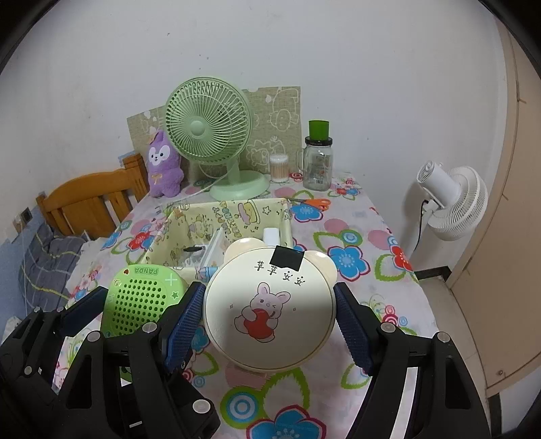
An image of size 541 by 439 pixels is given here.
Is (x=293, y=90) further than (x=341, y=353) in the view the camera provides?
Yes

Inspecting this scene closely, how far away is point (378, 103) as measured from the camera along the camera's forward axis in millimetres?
506

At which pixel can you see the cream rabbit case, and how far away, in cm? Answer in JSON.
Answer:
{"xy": [269, 309], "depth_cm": 10.4}

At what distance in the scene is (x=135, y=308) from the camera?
0.118 meters

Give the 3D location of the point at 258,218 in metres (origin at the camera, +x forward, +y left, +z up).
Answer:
(0.349, 0.018, 0.021)

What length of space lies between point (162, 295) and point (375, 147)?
0.722 meters

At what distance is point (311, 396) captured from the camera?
0.179 meters

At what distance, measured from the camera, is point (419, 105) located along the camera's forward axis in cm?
48.1

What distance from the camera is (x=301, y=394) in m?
0.183

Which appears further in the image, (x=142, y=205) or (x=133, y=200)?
(x=133, y=200)

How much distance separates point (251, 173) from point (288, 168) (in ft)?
0.368

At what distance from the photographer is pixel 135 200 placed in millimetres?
722

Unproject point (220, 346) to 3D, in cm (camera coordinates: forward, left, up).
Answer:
(9.5, 2.5, -6.1)

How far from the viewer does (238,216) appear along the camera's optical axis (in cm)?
34.8

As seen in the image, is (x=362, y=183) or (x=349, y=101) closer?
(x=349, y=101)

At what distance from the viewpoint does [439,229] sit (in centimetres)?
52.2

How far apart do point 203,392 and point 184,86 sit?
53.2 cm

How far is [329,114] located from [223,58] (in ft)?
1.199
